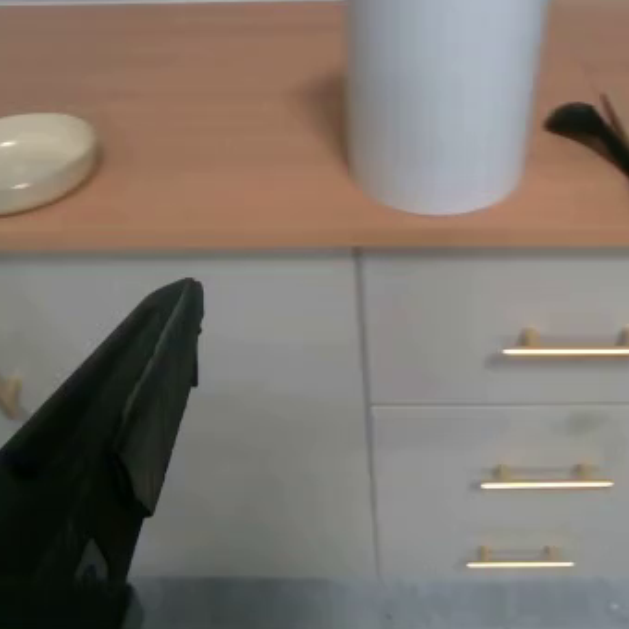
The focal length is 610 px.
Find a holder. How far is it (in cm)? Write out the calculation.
Position in the image: (444, 95)
Edges: (346, 99), (531, 99)
Size in the image = 531 - 346 = 185 px
Actual size ≈ 11.7 cm
Depth = focal length · actual size / size in the image = 610 · 11.7 / 185 = 38.6 cm
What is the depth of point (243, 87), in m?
0.555
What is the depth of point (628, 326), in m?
0.485
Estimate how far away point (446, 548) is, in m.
0.785
